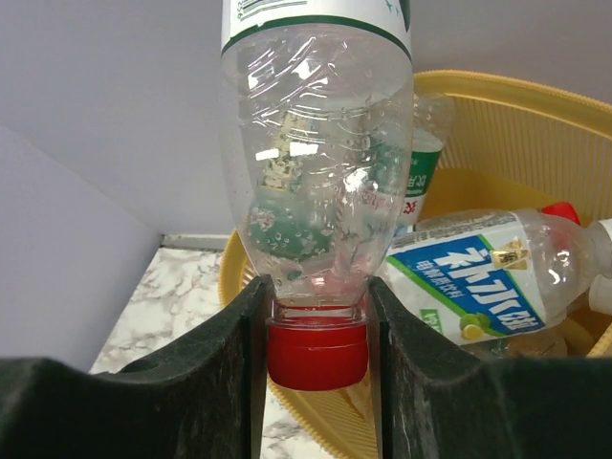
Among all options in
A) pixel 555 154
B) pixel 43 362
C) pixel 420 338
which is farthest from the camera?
pixel 555 154

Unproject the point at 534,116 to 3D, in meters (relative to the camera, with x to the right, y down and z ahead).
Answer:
(0.154, -0.077, 0.268)

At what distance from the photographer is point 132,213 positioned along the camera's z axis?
0.913m

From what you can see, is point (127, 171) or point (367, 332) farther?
point (127, 171)

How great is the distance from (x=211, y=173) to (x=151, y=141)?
0.305 ft

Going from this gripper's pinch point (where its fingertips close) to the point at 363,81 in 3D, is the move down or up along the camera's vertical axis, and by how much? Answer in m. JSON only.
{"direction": "up", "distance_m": 0.062}

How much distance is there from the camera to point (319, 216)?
11.8 centimetres

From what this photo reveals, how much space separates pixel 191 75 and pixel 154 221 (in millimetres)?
521

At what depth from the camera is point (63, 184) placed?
0.806m

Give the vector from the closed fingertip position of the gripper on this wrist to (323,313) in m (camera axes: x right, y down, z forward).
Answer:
(0.000, 0.004, -0.032)

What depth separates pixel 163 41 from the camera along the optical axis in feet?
1.379

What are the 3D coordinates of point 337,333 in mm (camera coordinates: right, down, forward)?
(9, 28, 113)

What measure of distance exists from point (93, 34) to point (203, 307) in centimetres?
45.2

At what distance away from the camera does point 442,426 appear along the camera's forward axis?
0.049 m

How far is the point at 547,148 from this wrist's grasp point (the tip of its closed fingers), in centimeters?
22.2

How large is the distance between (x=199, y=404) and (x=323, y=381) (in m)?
0.052

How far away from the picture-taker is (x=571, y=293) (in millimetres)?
190

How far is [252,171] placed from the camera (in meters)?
0.122

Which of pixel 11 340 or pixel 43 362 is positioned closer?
pixel 43 362

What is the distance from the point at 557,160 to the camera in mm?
275

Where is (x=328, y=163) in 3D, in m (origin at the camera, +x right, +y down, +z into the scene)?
(0.007, -0.018, 0.117)

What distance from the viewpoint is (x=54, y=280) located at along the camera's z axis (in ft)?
2.608

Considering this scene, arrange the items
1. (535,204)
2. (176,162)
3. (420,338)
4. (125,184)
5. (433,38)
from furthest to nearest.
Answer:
(125,184) > (176,162) > (535,204) > (433,38) > (420,338)

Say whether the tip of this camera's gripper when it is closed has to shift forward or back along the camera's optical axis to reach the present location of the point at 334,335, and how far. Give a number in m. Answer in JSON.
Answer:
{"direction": "back", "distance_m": 0.037}

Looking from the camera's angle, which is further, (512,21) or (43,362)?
(512,21)

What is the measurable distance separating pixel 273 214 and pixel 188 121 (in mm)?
449

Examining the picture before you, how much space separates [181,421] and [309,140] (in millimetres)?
80
